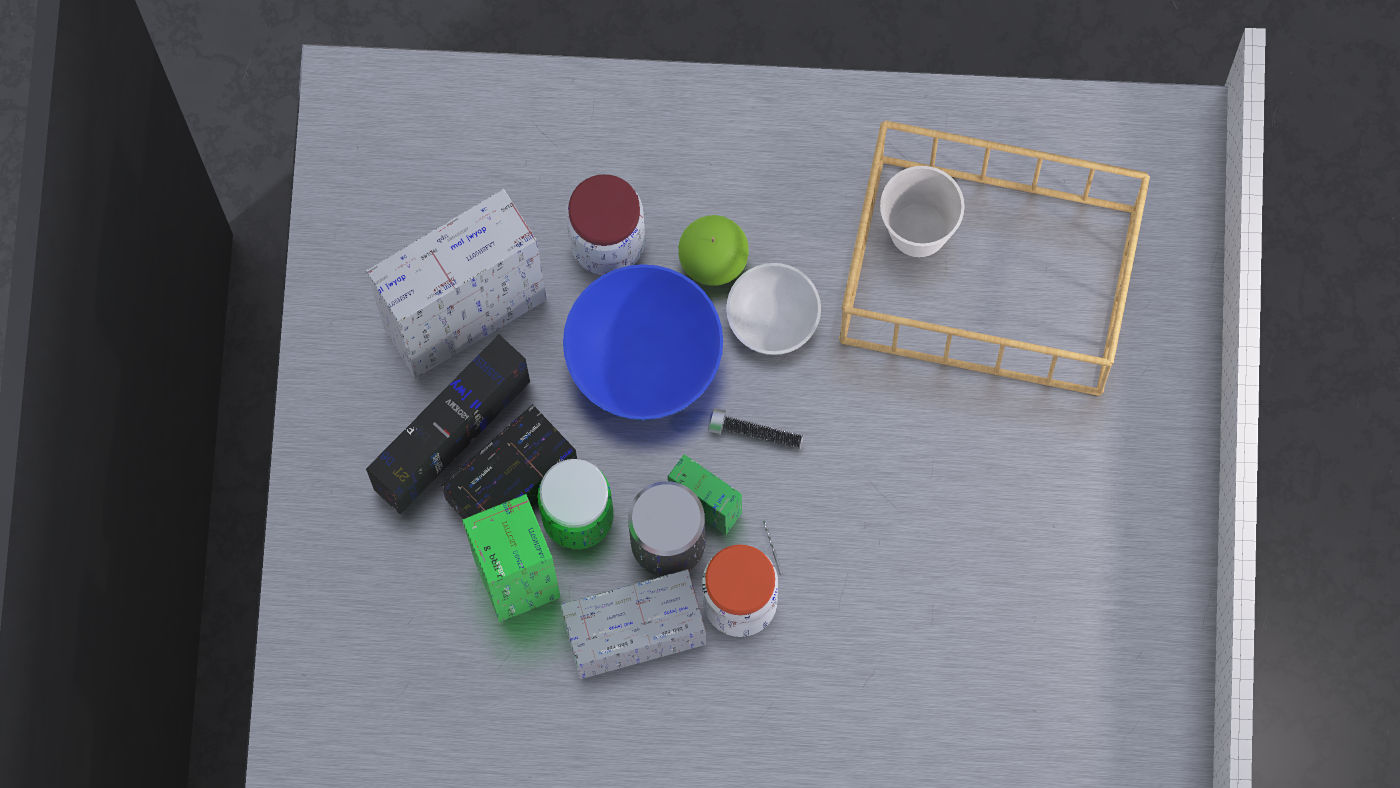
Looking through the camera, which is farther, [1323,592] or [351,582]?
[1323,592]

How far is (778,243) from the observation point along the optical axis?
418.0 cm

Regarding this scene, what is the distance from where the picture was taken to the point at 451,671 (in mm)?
4075

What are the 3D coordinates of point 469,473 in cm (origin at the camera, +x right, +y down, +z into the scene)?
(-22.5, 7.8, 405.5)

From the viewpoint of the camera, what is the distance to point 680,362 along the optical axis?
4145 mm

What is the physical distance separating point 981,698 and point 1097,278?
0.45 metres

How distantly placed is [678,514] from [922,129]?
1.487 ft

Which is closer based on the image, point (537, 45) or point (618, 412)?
point (618, 412)

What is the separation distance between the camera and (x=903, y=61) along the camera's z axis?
501.3 centimetres

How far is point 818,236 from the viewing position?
13.719 ft

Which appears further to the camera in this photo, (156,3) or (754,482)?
(156,3)

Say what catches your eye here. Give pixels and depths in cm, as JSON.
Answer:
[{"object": "can", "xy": [667, 528], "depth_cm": 399.6}]

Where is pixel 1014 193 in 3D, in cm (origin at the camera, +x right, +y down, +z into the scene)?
(31.8, -20.3, 419.1)

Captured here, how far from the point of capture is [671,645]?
403.4 cm

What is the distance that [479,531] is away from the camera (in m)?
3.92

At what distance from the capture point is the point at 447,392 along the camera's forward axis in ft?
13.28

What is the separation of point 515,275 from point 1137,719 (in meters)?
0.75

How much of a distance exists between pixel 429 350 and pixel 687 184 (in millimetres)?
324
